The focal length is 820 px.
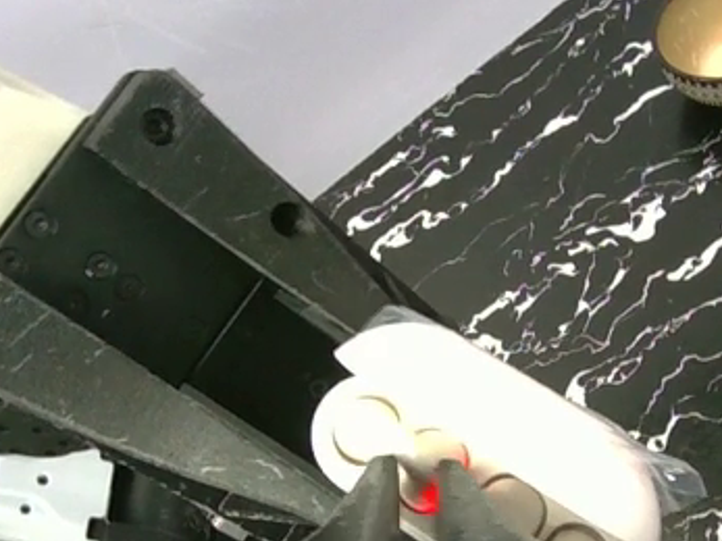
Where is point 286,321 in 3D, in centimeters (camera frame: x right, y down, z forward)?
(-1.8, 1.3, 20.1)

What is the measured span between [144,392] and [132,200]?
1.70 inches

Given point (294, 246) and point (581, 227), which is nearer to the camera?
point (294, 246)

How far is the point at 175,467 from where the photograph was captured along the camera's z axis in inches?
6.48

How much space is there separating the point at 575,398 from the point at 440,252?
0.573ft

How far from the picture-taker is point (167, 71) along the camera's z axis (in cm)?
17.7

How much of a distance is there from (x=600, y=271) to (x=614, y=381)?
0.087 m

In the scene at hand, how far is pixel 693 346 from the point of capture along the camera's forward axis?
0.507 m

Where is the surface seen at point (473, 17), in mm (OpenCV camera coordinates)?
(101, -222, 746)

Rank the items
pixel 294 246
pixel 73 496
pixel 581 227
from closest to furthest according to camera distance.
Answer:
pixel 294 246
pixel 73 496
pixel 581 227

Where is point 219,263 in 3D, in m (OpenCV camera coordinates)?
(-0.033, -0.001, 0.195)

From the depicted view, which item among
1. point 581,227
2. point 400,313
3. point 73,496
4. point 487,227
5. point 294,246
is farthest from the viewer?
point 487,227

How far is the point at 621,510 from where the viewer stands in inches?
5.08

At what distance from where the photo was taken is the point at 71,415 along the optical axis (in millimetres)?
165

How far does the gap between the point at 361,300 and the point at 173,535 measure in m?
0.357

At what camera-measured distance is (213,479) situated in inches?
6.42

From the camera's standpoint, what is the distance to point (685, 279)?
533 mm

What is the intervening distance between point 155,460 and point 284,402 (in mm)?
41

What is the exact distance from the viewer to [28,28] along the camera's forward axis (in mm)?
624

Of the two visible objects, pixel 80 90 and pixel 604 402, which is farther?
pixel 80 90

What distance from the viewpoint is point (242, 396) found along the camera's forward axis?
0.198m

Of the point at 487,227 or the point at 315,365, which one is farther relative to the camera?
the point at 487,227

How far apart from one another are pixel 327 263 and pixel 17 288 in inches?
2.42
